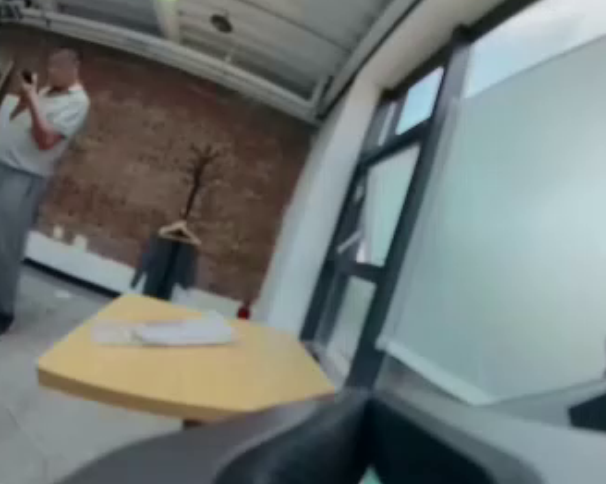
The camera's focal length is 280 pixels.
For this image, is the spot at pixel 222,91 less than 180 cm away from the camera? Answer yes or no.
No.

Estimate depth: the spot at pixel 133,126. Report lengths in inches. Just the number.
111.8

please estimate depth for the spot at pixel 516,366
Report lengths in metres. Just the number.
0.588

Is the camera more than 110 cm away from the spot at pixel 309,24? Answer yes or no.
Yes.

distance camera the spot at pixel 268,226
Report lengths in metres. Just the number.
3.166

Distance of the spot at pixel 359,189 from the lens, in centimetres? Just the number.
209.2

